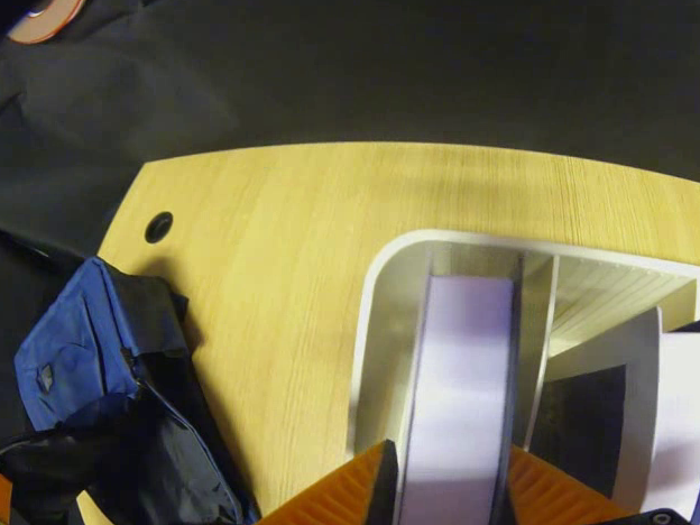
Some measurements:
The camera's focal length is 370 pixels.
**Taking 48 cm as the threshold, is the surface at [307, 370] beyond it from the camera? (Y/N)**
N.

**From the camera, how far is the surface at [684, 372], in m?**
0.072

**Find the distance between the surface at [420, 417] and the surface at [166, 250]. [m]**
0.467

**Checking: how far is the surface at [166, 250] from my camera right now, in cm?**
46.7

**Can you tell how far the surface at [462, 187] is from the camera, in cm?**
38.8

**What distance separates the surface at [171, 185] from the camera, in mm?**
516

